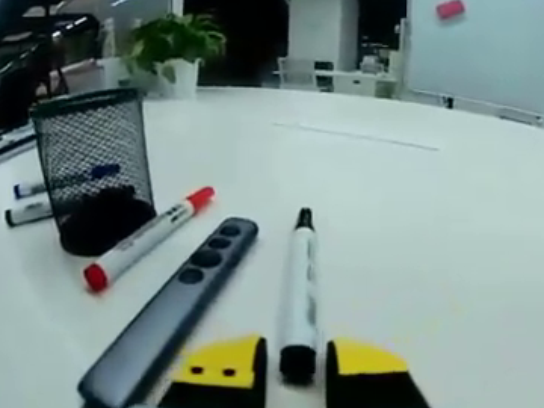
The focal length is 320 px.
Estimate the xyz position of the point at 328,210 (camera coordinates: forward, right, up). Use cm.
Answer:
(24.7, 4.4, -0.5)

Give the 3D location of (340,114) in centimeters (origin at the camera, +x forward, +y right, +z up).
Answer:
(67.5, 15.1, 19.9)

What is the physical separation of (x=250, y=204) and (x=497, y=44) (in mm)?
1188

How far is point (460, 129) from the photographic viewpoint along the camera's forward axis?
57.7cm

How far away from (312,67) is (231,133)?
10.114 ft

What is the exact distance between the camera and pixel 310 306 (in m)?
0.14

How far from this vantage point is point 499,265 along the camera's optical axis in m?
0.17

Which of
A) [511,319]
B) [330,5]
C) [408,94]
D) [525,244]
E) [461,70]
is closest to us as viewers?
[511,319]

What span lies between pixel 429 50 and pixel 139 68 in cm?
109.1

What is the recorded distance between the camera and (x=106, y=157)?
0.556 feet

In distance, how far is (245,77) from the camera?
203.87 inches

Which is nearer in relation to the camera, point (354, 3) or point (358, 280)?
point (358, 280)

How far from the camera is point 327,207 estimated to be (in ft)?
0.82

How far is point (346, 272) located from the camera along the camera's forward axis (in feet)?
0.57

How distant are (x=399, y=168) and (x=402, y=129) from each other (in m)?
0.25

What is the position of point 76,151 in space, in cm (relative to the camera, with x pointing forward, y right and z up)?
(15.8, -11.4, 2.8)

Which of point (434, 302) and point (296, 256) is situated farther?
point (296, 256)

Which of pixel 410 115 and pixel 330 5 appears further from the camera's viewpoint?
pixel 330 5

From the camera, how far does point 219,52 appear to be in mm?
1087

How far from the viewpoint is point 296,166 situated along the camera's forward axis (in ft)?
1.13

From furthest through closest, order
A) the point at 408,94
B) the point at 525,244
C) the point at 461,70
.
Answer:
1. the point at 408,94
2. the point at 461,70
3. the point at 525,244

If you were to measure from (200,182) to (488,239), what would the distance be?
25.8 cm
